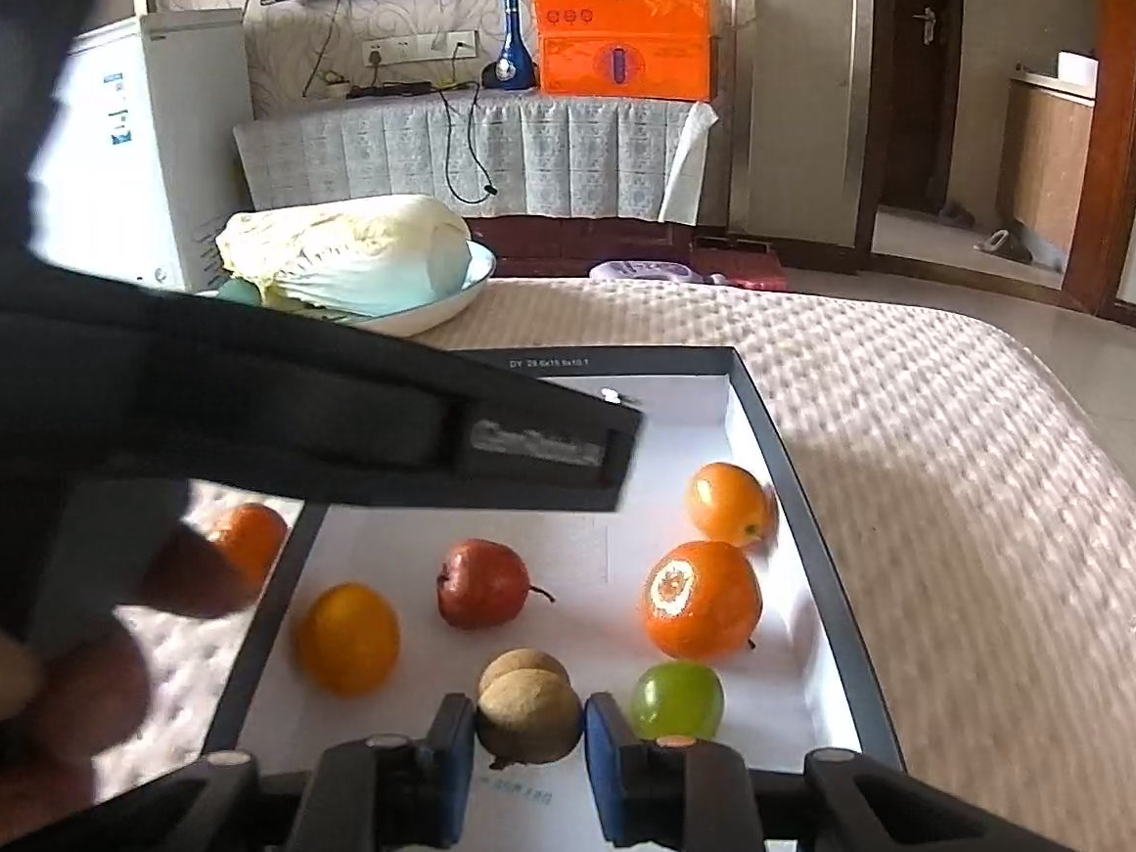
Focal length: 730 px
1. Do you know how wide the reddish fruit seen at [482, 582] is?
Options: 15 mm | 32 mm
32 mm
2. Which is further into the scene, the green fruit seen at [678, 697] or the reddish fruit seen at [482, 582]?
Options: the reddish fruit | the green fruit
the reddish fruit
3. What depth would a depth sensor at the camera report for the orange seen at [700, 591]?
Options: 453 mm | 217 mm
217 mm
